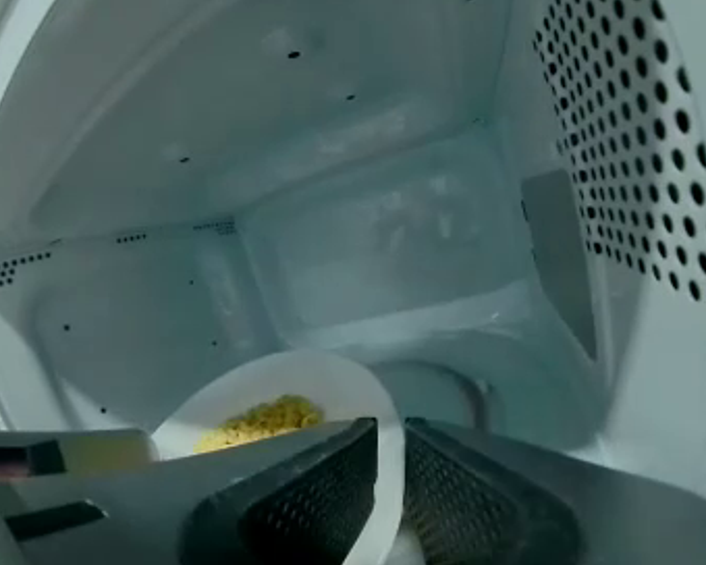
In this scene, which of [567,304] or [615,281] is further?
[567,304]

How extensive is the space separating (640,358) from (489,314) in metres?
0.229

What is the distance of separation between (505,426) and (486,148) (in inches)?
8.32

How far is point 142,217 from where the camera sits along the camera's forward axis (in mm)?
226

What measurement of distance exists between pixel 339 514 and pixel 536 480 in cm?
6.0

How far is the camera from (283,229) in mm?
332

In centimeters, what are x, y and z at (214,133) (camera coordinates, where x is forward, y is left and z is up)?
(16.7, 8.2, 8.5)

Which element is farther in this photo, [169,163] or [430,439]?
[169,163]

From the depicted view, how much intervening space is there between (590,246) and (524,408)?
11.7 cm

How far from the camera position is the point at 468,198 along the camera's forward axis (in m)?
0.257

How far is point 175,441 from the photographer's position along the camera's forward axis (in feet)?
0.514

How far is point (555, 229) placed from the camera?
113 mm

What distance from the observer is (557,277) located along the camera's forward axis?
0.128m

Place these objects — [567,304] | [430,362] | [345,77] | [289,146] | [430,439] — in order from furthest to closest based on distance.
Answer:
1. [430,362]
2. [289,146]
3. [345,77]
4. [567,304]
5. [430,439]

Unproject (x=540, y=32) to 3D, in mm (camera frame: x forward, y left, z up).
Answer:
(58, -47, 65)

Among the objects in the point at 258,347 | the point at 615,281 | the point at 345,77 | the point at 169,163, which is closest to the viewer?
the point at 615,281

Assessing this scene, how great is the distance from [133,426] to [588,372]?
0.977 feet

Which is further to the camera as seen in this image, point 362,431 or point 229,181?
point 229,181

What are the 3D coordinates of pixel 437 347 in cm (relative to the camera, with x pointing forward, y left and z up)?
(26.7, -7.3, -5.8)

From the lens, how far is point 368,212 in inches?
11.60

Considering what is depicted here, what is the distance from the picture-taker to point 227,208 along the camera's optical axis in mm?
306

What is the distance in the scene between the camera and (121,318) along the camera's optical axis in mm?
229

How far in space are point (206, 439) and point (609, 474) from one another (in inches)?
6.79
